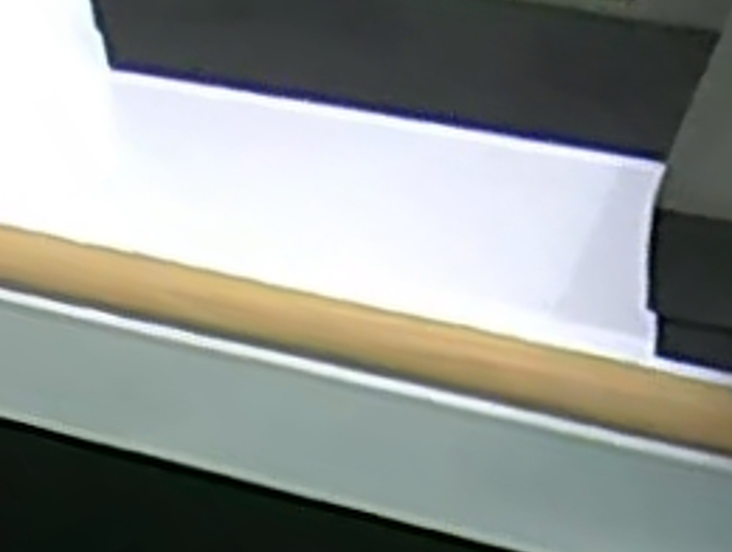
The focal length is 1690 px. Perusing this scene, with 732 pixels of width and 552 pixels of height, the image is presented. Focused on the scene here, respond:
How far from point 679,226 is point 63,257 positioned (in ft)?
0.536

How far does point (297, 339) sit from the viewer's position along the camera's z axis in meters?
0.353

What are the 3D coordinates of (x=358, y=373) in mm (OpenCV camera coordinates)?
(-1, 20, 352)

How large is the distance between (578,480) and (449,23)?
108 millimetres

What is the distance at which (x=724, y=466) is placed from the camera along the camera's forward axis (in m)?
0.321

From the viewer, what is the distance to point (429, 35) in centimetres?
38.3

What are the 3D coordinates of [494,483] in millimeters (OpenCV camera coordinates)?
(27, 44, 354)

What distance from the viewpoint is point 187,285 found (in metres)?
0.361

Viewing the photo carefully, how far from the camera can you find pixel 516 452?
0.344 meters

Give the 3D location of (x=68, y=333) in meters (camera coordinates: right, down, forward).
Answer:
(-0.067, 0.013, 0.384)

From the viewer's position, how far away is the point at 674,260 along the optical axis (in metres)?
0.259

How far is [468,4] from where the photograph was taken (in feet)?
1.237

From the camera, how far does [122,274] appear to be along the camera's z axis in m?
0.366

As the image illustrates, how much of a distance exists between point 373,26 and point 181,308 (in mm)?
78

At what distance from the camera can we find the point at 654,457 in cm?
32.5

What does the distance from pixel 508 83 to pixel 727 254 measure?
142 mm

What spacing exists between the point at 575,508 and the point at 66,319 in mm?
121
